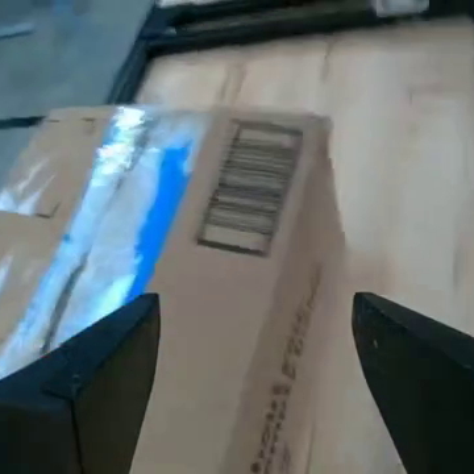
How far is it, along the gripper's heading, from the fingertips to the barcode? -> 12.1 cm.
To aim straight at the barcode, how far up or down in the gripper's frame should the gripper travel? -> Up 0.6 cm.
